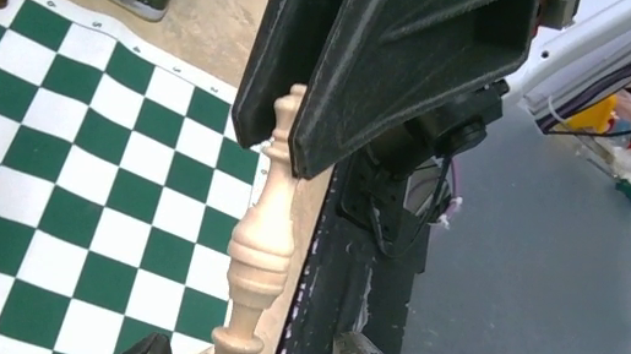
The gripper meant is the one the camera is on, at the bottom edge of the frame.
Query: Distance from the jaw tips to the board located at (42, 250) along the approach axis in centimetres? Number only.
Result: 15.8
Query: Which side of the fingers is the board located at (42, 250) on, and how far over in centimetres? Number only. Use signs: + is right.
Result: -15.5
